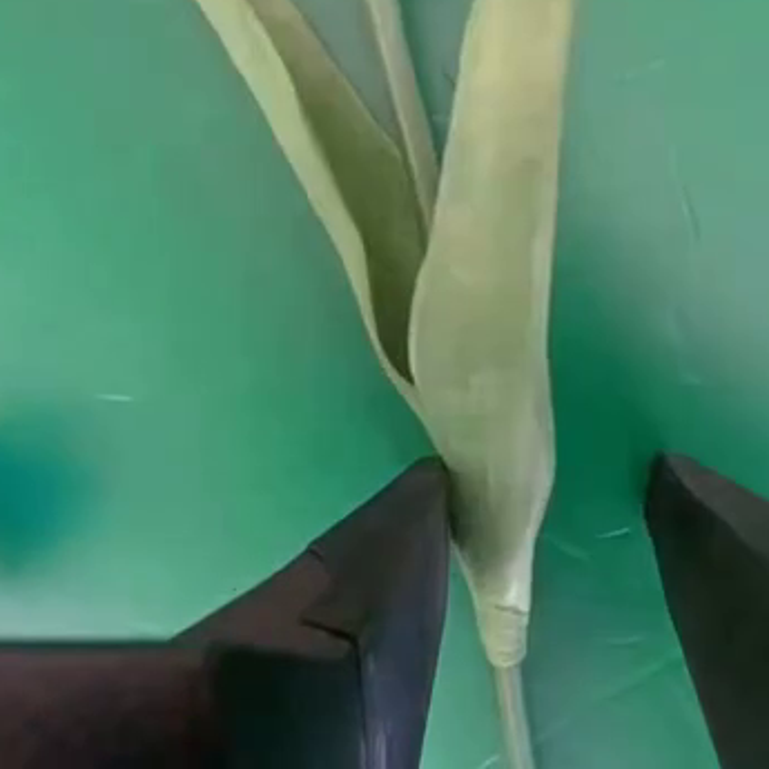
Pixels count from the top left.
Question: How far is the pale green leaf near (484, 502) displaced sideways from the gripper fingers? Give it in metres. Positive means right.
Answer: -0.010

